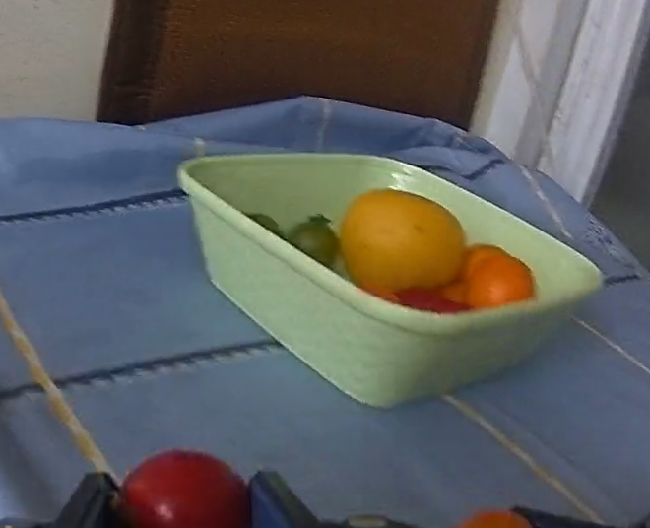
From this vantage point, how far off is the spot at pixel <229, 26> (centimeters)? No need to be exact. 49cm
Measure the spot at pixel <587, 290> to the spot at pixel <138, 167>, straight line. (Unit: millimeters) 262mm
